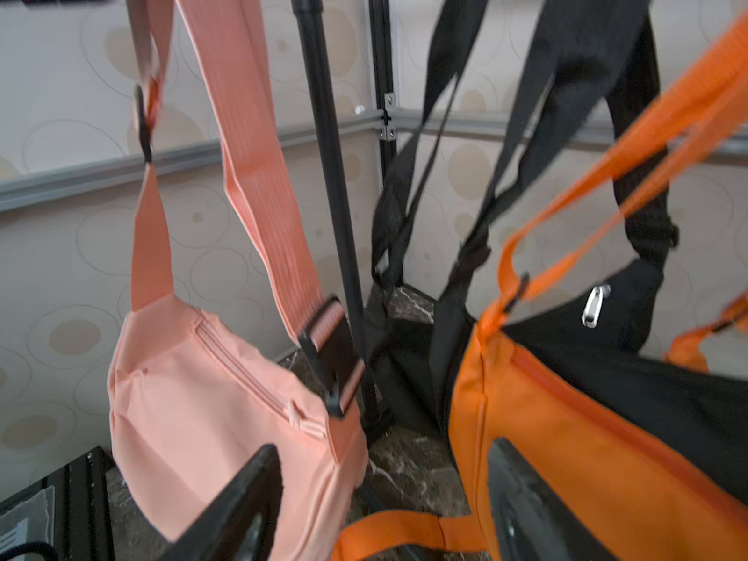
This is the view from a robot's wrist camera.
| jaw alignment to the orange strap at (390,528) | 0.6 cm to the right / 36.6 cm down |
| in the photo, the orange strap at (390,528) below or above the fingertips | below |
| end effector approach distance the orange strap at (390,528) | 16.6 cm |
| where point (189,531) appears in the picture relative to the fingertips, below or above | below |
